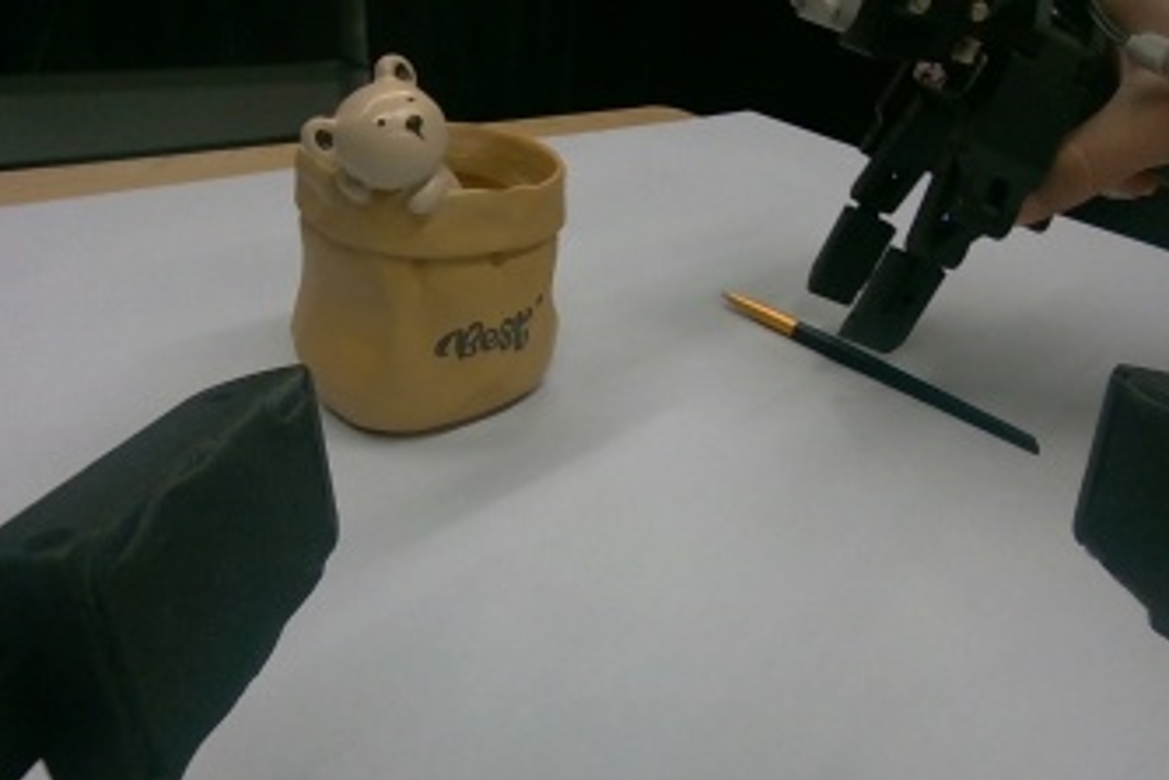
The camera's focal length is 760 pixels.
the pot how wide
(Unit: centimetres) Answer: 7.3 cm, roughly.
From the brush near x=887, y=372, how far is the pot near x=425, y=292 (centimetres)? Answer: That's roughly 19.3 cm.
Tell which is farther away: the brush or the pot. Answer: The brush, by depth.
